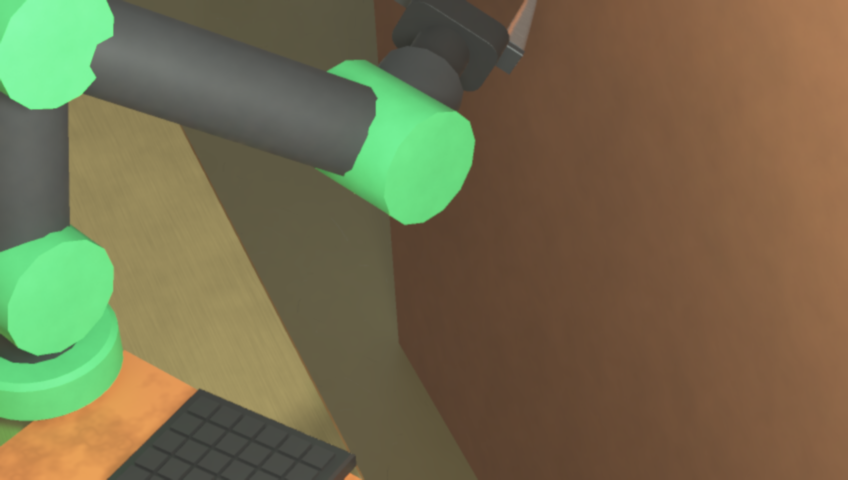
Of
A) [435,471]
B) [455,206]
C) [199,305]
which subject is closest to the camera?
[199,305]

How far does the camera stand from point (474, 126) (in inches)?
81.45

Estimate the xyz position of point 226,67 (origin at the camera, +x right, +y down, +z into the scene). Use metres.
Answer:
(-0.129, -0.113, 1.330)

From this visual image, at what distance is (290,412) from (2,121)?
28.3 cm

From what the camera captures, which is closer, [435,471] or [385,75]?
[385,75]

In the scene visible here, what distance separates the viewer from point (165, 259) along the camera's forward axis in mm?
1534

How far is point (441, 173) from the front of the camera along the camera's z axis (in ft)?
4.652

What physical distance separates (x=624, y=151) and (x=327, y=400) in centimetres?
95.1

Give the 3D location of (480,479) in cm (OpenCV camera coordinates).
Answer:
(6.7, 28.5, 242.3)

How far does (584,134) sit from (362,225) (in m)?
1.081

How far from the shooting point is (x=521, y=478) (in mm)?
2253

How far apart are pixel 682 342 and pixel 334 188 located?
127.0cm

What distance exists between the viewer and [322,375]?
2.591 meters

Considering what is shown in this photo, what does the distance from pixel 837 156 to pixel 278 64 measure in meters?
0.374

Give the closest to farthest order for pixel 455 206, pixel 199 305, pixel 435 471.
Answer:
pixel 199 305, pixel 455 206, pixel 435 471

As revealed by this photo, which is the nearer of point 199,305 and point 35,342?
point 35,342

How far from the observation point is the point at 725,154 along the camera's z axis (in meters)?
1.499

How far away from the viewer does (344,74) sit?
1426 mm

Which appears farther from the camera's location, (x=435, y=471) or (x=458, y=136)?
(x=435, y=471)

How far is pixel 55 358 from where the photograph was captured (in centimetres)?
140.0

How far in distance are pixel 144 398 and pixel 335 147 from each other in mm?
222

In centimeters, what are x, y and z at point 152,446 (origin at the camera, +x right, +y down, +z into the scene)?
(-18.1, 13.8, 135.8)

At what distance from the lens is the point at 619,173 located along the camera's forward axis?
1715mm
